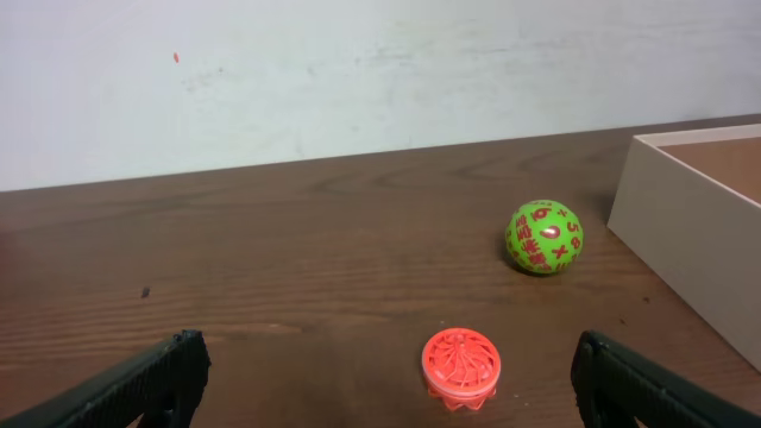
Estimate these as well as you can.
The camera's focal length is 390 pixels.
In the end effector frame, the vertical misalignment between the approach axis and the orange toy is 128 mm down.
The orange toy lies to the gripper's right.
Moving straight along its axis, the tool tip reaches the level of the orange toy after 121 mm.
